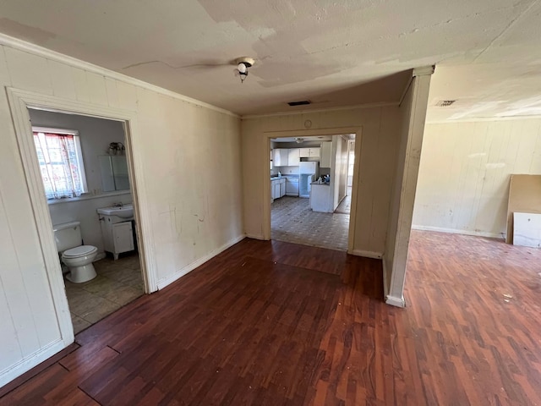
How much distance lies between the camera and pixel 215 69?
6.38 ft

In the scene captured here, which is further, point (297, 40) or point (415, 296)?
point (415, 296)

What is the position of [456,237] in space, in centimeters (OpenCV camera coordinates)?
(372, 68, 444)

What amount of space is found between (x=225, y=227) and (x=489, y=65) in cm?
362

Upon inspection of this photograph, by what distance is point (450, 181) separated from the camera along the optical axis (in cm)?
458

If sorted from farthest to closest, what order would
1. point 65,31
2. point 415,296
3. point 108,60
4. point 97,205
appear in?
point 97,205 > point 415,296 > point 108,60 > point 65,31

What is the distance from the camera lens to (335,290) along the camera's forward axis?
2.65 meters

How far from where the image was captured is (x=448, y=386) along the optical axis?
4.97 ft

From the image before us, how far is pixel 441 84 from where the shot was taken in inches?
92.3

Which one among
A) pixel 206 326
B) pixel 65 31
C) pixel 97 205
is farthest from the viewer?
pixel 97 205

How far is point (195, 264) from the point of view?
10.4 ft

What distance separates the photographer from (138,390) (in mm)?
1501

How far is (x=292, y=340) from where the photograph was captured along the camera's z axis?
1.92 m

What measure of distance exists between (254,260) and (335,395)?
2.11m

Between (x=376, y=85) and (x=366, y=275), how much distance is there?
91.3 inches

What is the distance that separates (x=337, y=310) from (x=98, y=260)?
354 cm

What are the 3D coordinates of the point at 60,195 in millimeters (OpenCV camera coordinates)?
(-2961, -101, 3135)

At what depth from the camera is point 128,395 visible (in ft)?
4.82

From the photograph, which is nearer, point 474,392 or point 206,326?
point 474,392

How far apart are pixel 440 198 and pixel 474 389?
4147 millimetres

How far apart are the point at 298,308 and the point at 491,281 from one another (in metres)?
2.58

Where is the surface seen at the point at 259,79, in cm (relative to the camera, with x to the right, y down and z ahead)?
(-11, -121, 217)

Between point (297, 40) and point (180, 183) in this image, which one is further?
point (180, 183)
